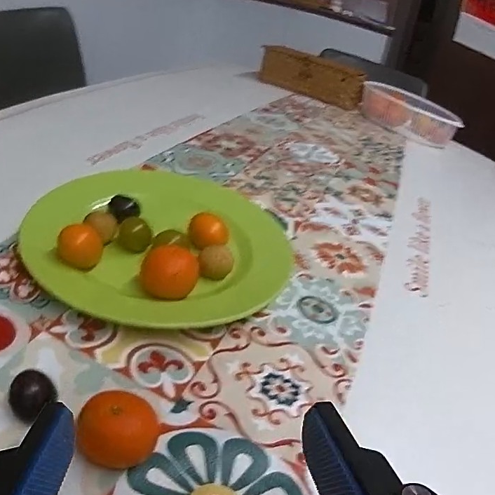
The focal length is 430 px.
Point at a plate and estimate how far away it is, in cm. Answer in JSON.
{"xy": [110, 291], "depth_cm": 29.0}
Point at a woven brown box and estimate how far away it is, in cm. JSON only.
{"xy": [331, 82], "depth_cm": 90.4}
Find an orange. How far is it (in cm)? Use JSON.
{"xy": [118, 423], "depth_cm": 19.2}
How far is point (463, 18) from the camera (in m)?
1.563
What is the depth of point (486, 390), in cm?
28.0
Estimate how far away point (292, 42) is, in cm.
171.7
